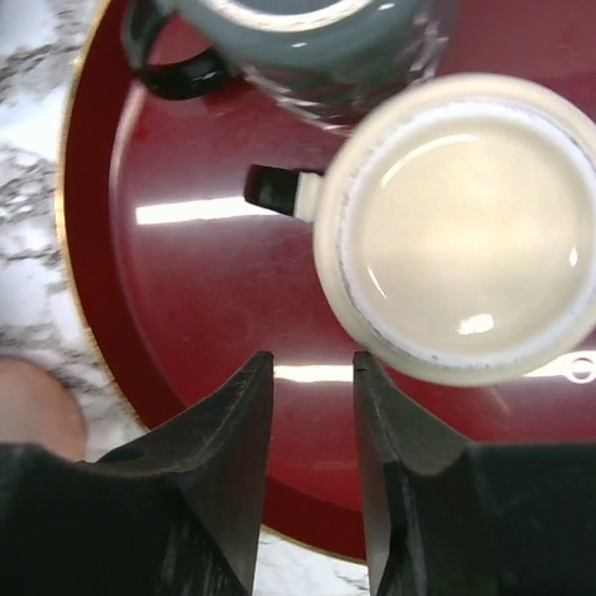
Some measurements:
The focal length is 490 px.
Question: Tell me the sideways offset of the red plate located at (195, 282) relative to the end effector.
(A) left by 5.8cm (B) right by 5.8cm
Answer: A

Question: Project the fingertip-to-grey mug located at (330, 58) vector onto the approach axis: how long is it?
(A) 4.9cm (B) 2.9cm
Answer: A

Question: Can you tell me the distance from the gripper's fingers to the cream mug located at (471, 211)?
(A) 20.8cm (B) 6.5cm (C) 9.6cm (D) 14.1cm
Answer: B

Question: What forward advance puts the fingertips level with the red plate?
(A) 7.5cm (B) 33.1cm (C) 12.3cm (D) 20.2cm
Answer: A

